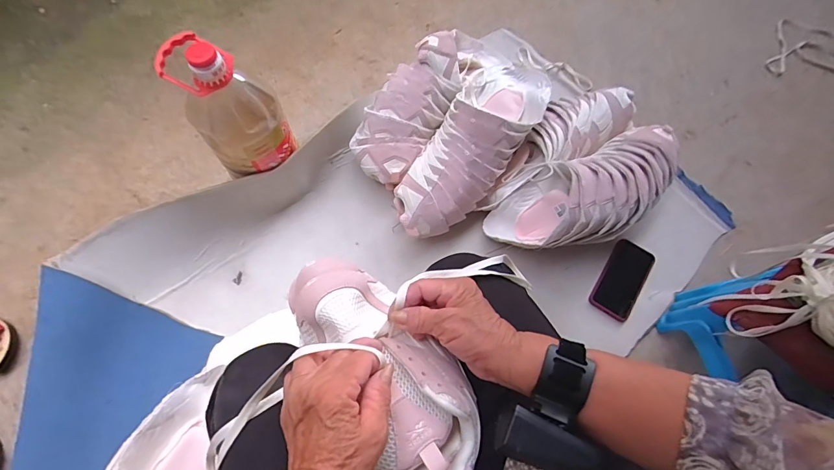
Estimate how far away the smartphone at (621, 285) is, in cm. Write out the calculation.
Opposite edges: (639, 246), (605, 313)
Actual size across the view ≈ 15.6 cm
Size in the image = √((639 - 605)² + (313 - 246)²) = 75 px
Focal length ≈ 390 px
Depth = focal length · actual size / size in the image = 390 · 15.6 / 75 = 81.1 cm
